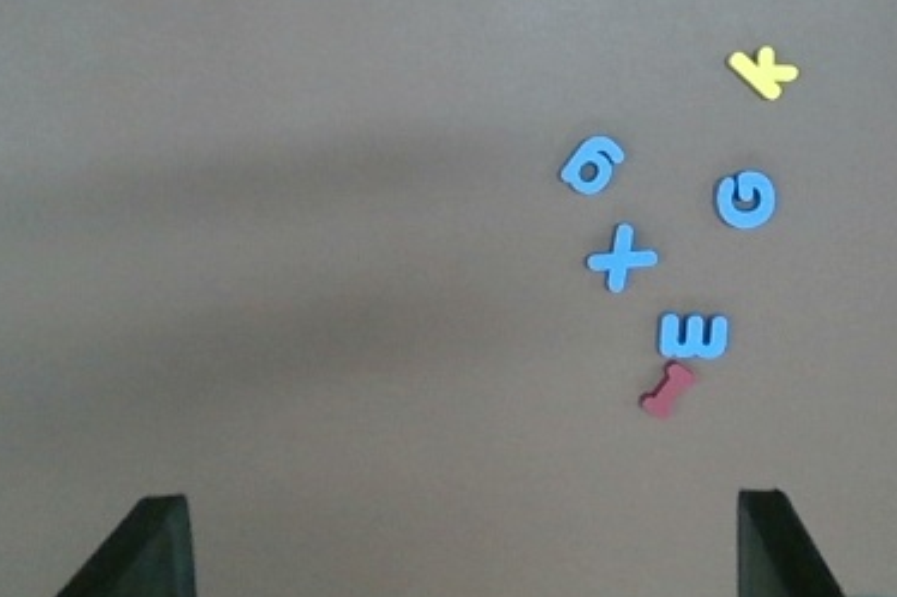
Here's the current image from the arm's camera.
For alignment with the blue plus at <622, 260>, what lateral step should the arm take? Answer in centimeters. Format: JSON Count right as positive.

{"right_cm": 6.6}

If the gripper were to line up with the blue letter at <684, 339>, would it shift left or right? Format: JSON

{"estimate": "right"}

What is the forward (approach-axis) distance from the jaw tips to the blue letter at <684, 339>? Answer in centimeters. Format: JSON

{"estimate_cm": 34.6}

